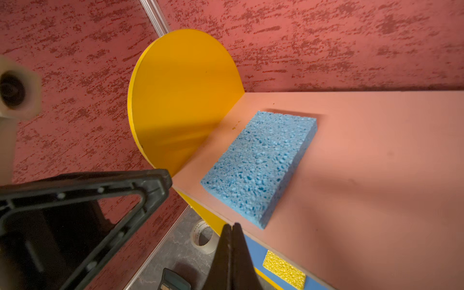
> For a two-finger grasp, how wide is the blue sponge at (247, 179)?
about 7.5 cm
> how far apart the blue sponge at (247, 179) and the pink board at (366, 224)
about 8.9 cm
